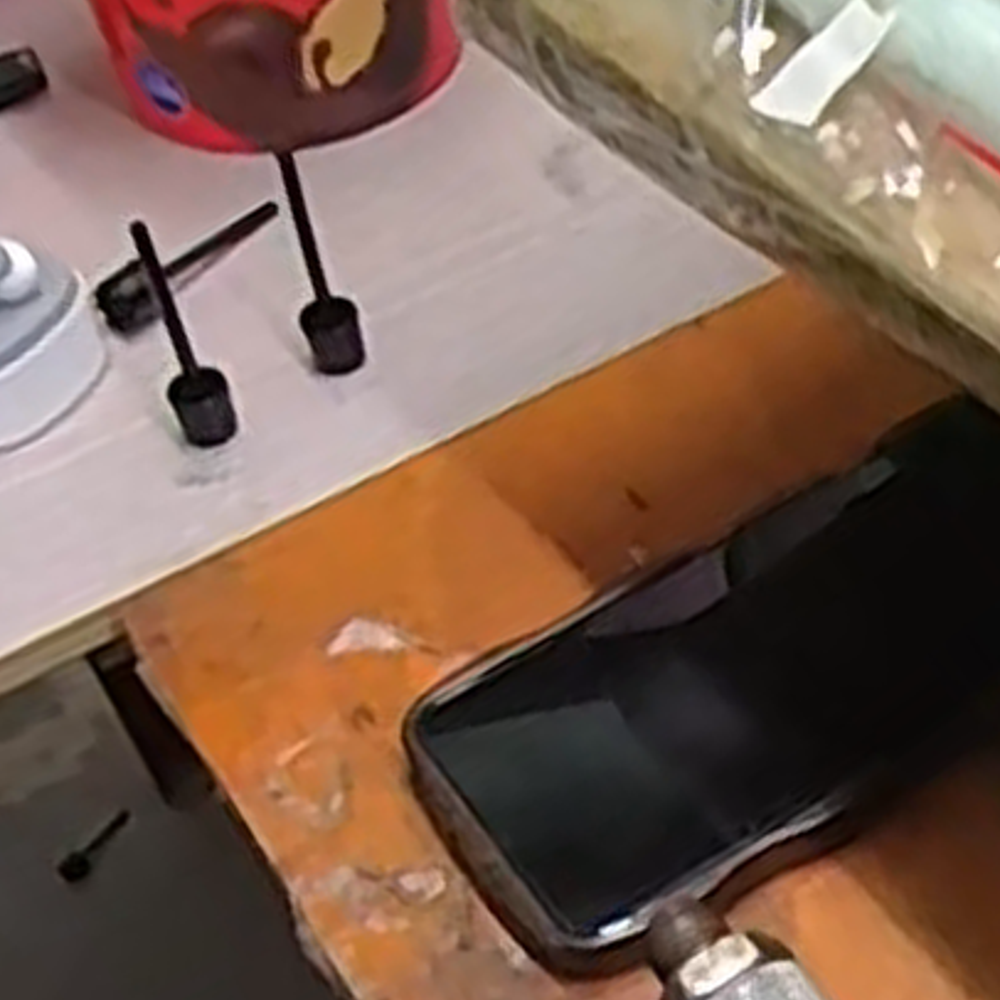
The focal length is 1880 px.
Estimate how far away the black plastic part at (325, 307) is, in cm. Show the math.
Edges: (276, 155), (350, 377)
Physical size ≈ 6.0 cm
Size in the image = √((350 - 276)² + (377 - 155)²) = 234 px
Distance = focal length × physical size / size in the image = 1880 × 6.0 / 234 = 48.2 cm
